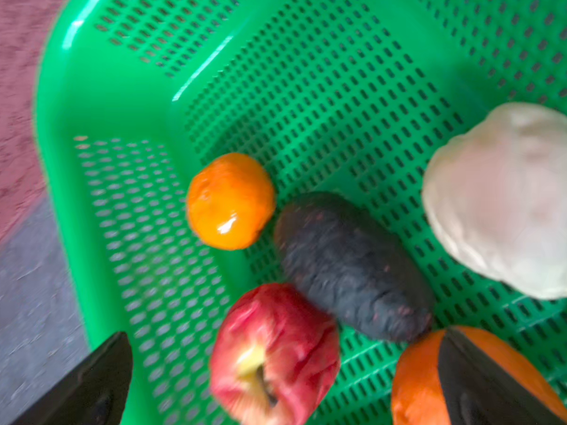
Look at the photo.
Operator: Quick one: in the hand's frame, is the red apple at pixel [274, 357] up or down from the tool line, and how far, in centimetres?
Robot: Down 5.5 centimetres
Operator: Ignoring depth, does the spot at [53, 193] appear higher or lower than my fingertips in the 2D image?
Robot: Higher
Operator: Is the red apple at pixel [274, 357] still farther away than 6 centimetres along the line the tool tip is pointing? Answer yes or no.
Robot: No
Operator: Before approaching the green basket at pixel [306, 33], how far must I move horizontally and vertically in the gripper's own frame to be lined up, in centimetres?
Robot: Right 2.2 centimetres, up 6.8 centimetres
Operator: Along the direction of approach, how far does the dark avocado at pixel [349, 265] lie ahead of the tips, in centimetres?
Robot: Roughly 5.7 centimetres
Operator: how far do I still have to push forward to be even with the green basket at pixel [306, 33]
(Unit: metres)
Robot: Roughly 0.186 metres
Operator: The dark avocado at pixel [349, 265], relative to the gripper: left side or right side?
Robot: Right
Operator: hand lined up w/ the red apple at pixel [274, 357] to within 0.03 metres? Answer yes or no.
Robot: No
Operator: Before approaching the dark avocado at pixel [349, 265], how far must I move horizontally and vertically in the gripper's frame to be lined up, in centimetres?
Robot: Right 3.6 centimetres, down 2.1 centimetres
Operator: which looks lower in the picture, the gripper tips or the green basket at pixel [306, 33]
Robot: The gripper tips
